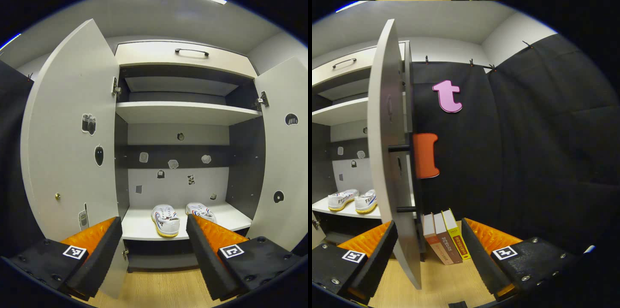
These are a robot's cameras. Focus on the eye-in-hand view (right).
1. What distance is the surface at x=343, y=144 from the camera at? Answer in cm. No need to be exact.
Depth: 51 centimetres.
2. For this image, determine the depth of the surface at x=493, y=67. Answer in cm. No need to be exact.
Its depth is about 99 centimetres.
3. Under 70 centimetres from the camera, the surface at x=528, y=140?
no
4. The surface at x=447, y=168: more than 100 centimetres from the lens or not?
no
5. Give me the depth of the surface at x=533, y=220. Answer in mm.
842 millimetres, roughly.
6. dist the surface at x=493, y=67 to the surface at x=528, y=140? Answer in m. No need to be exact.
Around 0.79 metres.
